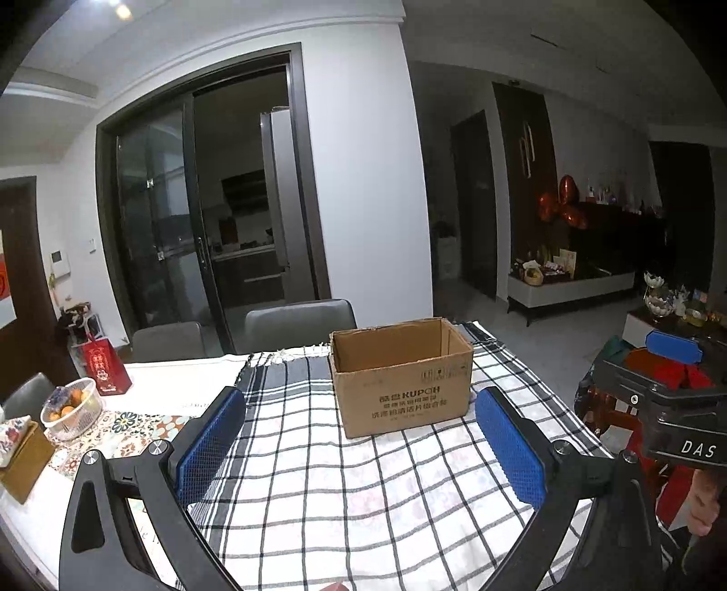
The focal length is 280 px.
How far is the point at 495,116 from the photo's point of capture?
195.9cm

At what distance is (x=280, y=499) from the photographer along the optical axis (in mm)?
349

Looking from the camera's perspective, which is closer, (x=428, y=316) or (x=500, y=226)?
(x=428, y=316)

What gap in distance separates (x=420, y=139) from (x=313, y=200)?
68.1 centimetres

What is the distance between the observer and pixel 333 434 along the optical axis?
1.595 ft

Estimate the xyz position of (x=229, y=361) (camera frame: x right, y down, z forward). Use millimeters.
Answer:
(-404, 162, 788)

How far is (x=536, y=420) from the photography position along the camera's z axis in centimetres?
42.2

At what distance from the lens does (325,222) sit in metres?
1.439

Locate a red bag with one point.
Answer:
(103, 367)

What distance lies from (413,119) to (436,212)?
95.98 inches

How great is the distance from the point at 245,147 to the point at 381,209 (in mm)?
2707

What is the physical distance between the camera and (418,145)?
132.1 centimetres

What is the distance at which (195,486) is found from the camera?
2.49 inches

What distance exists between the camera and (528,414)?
0.443 m

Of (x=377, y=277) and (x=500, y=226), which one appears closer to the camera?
(x=377, y=277)

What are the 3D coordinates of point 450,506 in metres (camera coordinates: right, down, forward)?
(0.129, 0.280, 0.310)

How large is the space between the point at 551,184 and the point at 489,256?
1097 mm

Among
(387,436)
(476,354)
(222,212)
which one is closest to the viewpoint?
(387,436)
